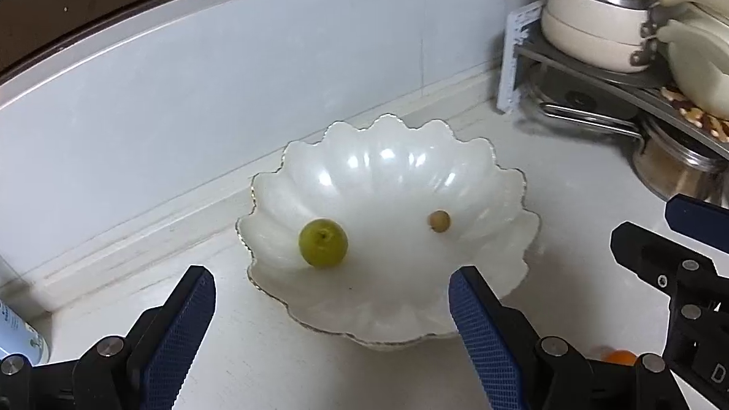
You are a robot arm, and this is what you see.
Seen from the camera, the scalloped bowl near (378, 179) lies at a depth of 17.7 inches.
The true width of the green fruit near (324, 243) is 1.8 inches.
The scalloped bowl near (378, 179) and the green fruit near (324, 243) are 5.2 inches apart.
